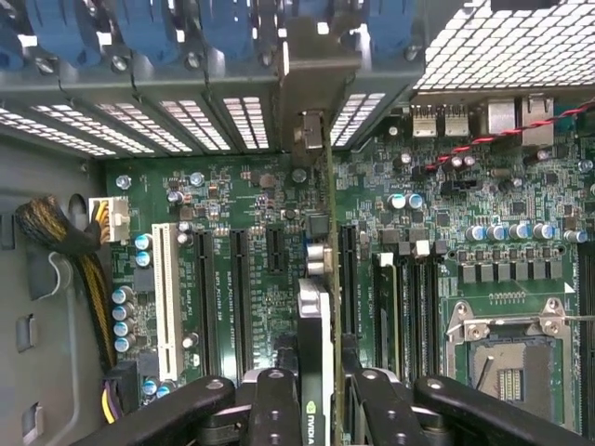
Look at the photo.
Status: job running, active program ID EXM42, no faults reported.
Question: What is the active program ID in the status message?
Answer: EXM42

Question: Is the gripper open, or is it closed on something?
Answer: The gripper's fingers look closed around the upright card.

Question: How much distance separates the camera from pixel x=199, y=49 (mm)? No need to be exact.
Answer: About 100 mm

Question: What's the distance to the green motherboard at pixel x=465, y=194 from the camera position (mm)? No need to be exact.
Answer: About 215 mm

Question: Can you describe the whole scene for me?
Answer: The photo looks into an open metal computer case with a green motherboard full of slots, capacitors and connectors. A black gripper reaches in from the bottom edge around an upright card. Blue clips and vented metal slot covers run along the top, and a bundle of black and yellow wires is on the left.

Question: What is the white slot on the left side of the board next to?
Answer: A long black slot

